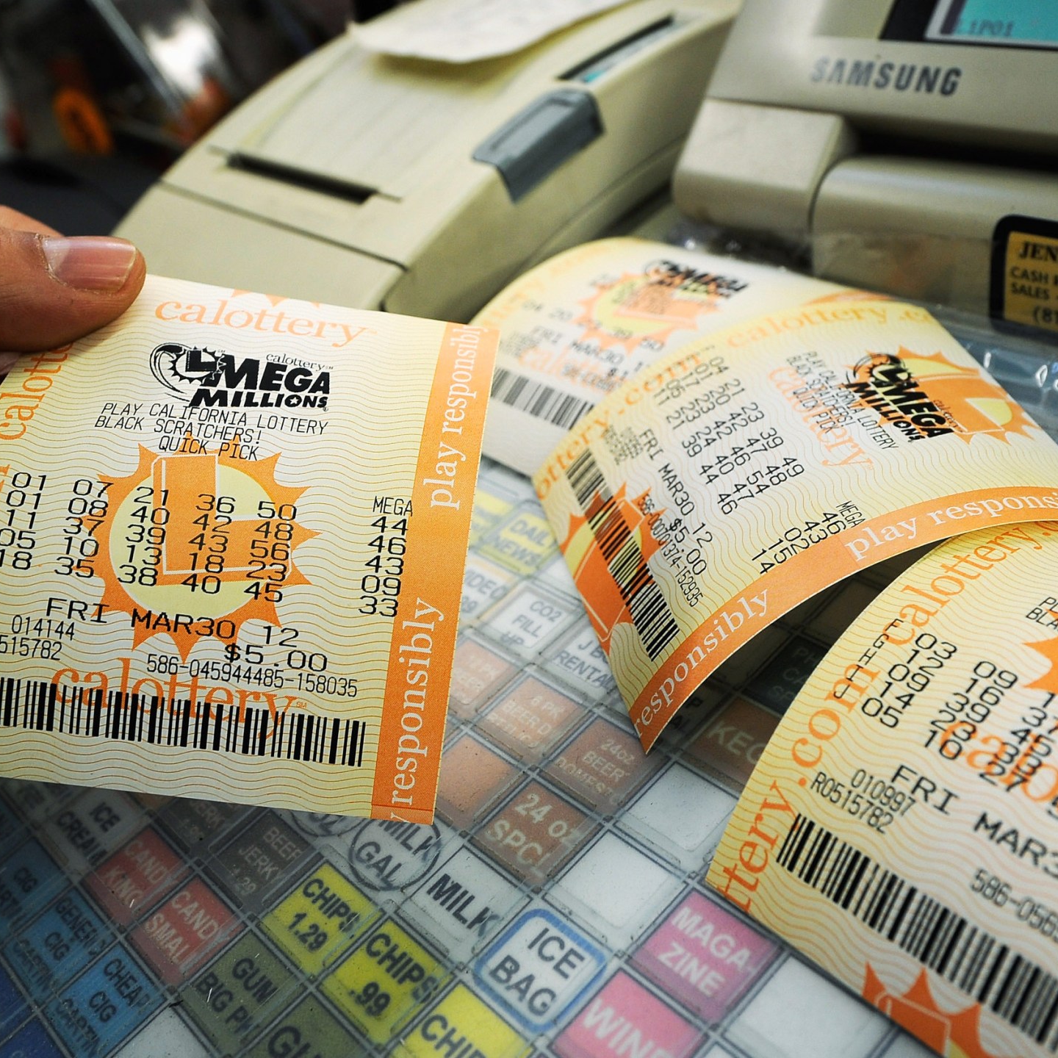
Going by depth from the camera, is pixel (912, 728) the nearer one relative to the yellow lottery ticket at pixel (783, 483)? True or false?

true

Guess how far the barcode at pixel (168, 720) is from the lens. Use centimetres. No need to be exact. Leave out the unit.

20

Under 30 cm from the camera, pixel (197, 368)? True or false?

true

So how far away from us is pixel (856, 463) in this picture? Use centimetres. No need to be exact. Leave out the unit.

21

